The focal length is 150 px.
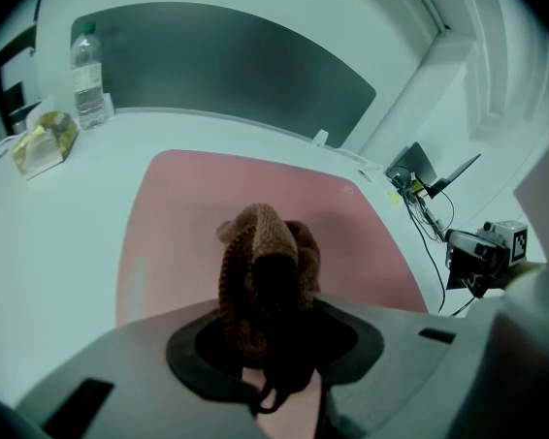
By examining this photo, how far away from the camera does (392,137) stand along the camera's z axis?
634mm

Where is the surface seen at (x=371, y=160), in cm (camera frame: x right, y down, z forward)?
(58.8, -36.6, 77.2)

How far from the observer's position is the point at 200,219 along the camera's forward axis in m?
0.140

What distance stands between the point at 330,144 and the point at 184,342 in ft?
1.851

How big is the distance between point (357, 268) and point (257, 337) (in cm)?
16.8

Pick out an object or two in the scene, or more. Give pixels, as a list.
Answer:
- bunched brown knitted cloth (246,269)
- dark panel (237,66)
- clear bottle (86,66)

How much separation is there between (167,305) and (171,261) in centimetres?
3.7

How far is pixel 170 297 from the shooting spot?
8.9 cm

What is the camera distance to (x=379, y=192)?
0.447m

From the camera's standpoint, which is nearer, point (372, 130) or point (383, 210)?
point (383, 210)

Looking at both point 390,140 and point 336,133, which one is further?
point 390,140

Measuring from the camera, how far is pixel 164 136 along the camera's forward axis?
20.2 centimetres

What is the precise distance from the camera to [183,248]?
0.381 ft

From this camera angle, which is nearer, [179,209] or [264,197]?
[179,209]

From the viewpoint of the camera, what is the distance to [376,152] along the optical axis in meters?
0.733

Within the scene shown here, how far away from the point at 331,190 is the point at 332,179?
0.168ft

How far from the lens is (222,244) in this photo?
0.436ft

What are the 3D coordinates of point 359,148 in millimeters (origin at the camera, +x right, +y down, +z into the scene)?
(535, -452, 806)
